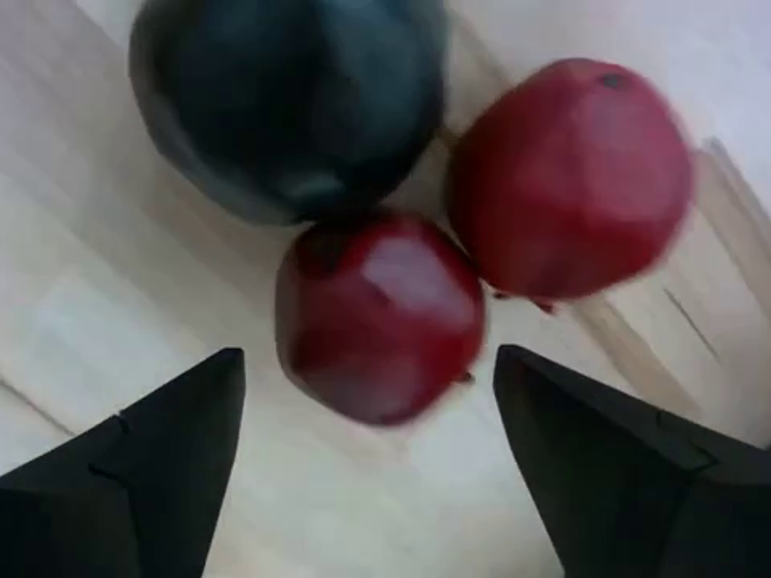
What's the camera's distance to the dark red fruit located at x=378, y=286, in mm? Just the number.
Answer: 96
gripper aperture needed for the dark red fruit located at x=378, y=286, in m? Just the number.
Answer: 0.042
